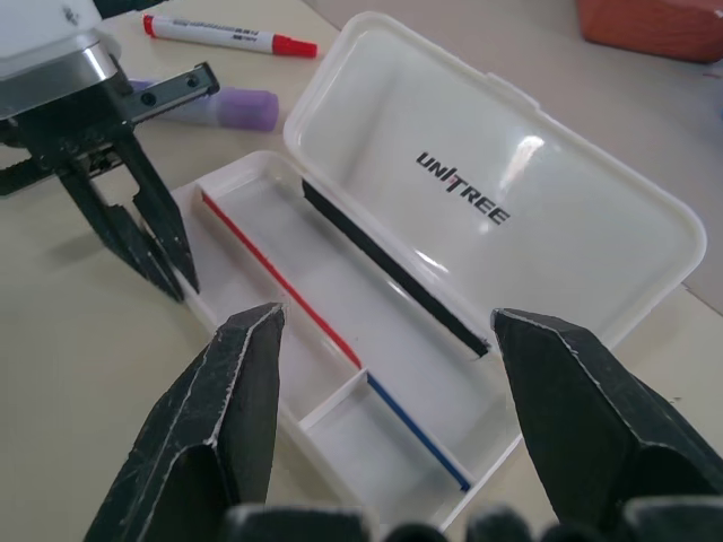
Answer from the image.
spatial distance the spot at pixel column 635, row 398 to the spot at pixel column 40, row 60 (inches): 7
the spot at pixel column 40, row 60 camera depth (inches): 6
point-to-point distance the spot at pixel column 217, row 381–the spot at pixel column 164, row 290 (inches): 6
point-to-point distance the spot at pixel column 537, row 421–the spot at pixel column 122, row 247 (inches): 7
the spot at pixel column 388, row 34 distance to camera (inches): 9
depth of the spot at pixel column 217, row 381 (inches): 3
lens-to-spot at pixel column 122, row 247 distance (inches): 7
